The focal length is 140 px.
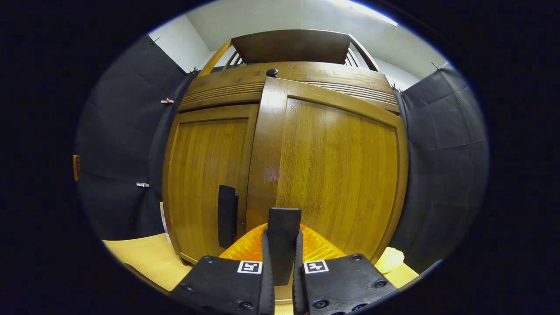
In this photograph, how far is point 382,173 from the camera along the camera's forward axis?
0.604 feet

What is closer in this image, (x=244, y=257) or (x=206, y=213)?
(x=244, y=257)

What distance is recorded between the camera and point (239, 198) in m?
0.24

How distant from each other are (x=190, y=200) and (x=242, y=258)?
0.824ft

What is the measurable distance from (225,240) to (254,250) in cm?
17.3

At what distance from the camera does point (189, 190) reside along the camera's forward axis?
0.839ft

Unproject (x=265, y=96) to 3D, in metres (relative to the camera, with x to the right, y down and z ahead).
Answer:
(-0.021, -0.100, 0.172)

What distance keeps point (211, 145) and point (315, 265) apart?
28.0 centimetres

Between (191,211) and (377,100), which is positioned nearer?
(377,100)

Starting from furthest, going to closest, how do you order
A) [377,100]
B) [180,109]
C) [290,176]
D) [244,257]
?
[180,109] > [377,100] > [290,176] > [244,257]

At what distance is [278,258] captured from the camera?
0.10 meters

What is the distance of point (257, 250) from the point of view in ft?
0.28

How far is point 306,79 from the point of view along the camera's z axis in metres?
0.25

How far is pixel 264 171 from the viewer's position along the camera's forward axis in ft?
0.54

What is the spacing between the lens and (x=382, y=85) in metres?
0.22

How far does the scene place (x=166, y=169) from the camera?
0.880 ft

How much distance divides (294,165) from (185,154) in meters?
0.26

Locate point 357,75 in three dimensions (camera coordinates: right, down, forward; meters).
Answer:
(0.179, -0.228, 0.233)

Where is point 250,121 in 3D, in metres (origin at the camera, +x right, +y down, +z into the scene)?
(-0.057, -0.084, 0.252)

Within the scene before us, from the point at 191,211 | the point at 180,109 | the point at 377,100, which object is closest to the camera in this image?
the point at 377,100

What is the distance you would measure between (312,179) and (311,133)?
0.07 m

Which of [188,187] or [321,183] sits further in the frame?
[188,187]

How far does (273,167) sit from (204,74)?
48.0cm
